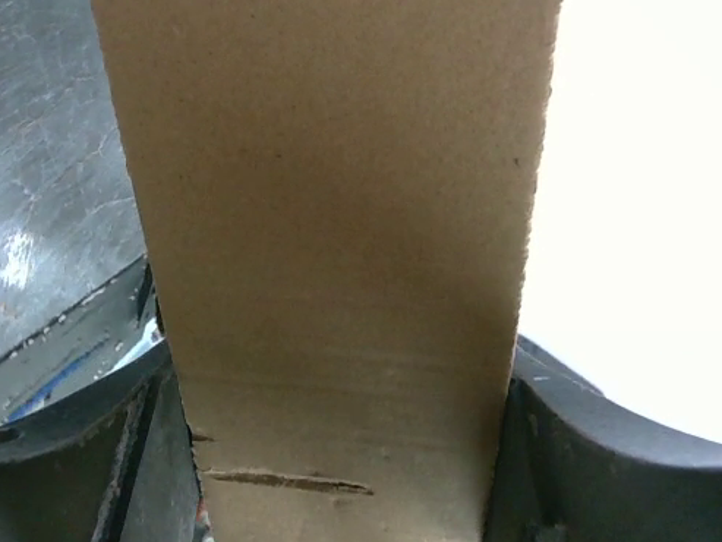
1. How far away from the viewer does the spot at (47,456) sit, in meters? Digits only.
0.088
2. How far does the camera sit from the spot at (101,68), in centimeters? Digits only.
27.0
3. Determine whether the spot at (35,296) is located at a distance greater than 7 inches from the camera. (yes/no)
Yes.
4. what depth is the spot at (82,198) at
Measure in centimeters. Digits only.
31.4
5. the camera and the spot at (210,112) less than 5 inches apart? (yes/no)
Yes.
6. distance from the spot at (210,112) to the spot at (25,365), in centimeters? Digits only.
31.9
